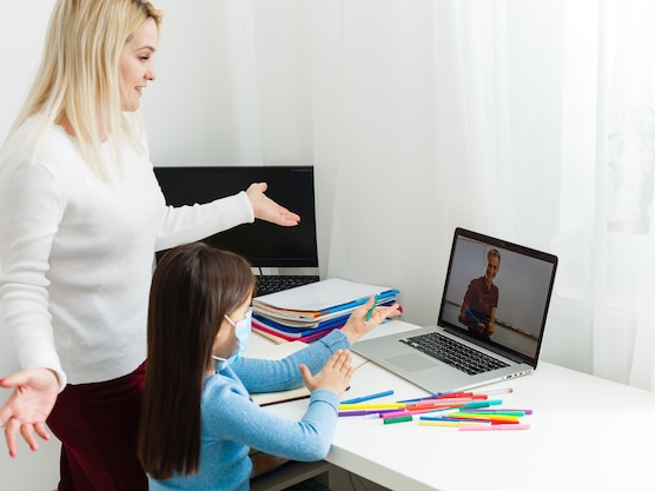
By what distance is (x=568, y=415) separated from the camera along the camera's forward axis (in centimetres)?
142

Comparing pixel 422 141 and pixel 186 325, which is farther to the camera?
pixel 422 141

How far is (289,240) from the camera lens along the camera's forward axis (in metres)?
2.26

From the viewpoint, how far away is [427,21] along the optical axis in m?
1.83

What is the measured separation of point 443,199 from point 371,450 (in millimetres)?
733

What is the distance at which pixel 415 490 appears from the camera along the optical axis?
1.24 meters

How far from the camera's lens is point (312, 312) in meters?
1.88

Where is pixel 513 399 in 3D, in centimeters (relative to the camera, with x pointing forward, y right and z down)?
(149, 34, 28)

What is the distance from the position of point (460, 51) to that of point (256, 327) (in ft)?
2.60

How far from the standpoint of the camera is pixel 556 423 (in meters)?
1.39

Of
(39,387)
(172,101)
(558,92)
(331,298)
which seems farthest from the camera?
(172,101)

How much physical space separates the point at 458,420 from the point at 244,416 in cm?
38

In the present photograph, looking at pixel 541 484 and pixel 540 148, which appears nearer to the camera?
pixel 541 484

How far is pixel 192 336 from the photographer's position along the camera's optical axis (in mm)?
1331

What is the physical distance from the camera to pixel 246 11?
2.37 metres

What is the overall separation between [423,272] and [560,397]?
0.57 meters

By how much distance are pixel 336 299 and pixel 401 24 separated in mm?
663

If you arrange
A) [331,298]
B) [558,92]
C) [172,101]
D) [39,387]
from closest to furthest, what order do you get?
[39,387] < [558,92] < [331,298] < [172,101]

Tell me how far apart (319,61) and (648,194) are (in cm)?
95

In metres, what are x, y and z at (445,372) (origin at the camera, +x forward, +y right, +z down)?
(1.61, 0.23, 0.25)

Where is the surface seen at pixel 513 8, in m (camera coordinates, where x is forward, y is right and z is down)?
(1.66, 0.38, -0.48)

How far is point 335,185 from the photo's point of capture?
2.17 metres
